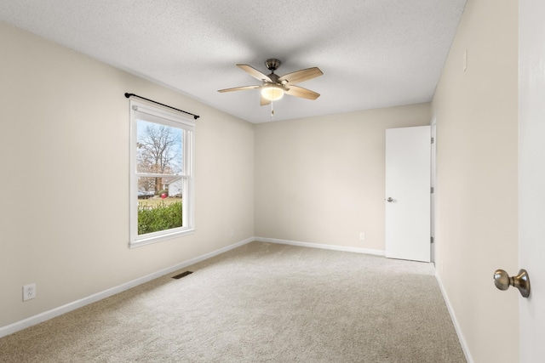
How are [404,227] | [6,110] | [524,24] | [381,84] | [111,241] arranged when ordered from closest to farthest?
[524,24] < [6,110] < [111,241] < [381,84] < [404,227]

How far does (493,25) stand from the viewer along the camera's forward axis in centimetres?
141

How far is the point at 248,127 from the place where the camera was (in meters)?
5.70

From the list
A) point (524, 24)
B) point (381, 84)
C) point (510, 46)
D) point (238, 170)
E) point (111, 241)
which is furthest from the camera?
point (238, 170)

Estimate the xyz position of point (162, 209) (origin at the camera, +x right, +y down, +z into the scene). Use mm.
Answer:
(-1580, 403, 3871)

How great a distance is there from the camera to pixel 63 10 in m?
2.10

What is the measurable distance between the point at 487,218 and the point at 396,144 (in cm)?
316

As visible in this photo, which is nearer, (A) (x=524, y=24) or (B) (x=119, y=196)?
(A) (x=524, y=24)

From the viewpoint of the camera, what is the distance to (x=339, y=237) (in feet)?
16.6

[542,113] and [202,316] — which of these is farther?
[202,316]

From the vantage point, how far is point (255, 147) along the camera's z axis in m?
5.89

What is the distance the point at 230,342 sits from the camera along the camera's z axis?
7.01ft

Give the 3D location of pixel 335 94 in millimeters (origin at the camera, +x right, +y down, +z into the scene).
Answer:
(931, -1292, 4020)

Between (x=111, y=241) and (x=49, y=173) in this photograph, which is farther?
(x=111, y=241)

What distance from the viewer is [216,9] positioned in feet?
6.85

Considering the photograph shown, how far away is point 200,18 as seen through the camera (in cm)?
219

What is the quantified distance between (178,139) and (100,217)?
160cm

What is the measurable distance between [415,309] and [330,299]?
0.82 metres

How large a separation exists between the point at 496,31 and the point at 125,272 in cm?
388

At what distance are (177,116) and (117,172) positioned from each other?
48.1 inches

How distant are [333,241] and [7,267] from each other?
14.6ft

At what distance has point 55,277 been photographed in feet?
8.39

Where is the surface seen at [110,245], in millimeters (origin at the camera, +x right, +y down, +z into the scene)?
(-1834, 722, 3055)
